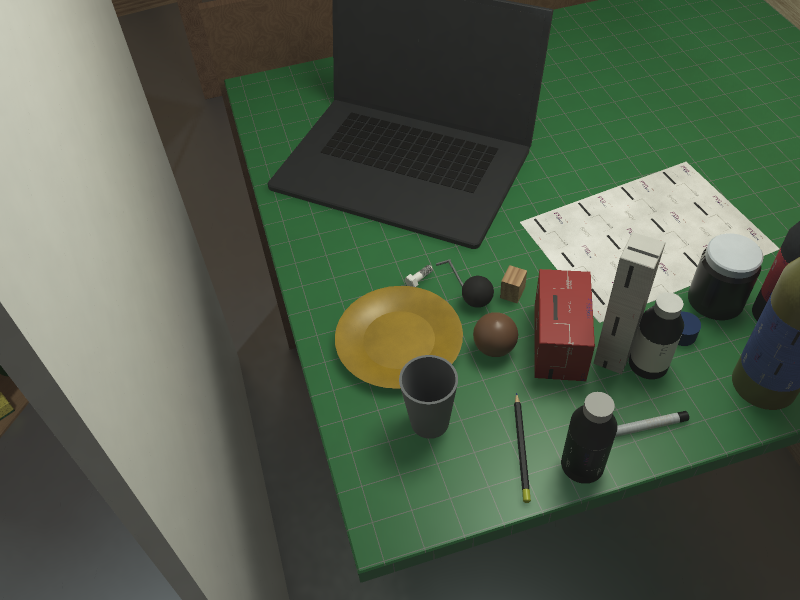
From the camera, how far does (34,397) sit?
0.456 m

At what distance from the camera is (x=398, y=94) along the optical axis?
1.283 meters

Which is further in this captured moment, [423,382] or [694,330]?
[694,330]

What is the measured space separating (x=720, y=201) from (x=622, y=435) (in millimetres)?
444

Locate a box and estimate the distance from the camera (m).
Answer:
[563,325], 0.931 m

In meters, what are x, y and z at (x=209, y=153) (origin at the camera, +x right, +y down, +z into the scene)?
(-0.634, -0.488, 2.588)

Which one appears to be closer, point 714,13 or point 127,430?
point 127,430

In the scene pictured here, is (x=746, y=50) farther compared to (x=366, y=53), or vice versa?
(x=746, y=50)

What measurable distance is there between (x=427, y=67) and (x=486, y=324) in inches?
19.11

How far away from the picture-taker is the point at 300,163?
123.9 cm

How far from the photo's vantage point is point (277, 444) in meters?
1.876

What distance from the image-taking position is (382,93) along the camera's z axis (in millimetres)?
1294

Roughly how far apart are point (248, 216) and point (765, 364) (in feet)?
5.822

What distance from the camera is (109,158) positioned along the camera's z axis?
84.4 centimetres

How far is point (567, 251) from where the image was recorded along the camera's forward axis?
110.7cm

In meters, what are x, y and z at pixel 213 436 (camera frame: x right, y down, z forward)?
(-0.264, 0.193, 1.101)

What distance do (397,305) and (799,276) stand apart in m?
0.485

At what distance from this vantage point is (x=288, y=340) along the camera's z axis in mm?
2025
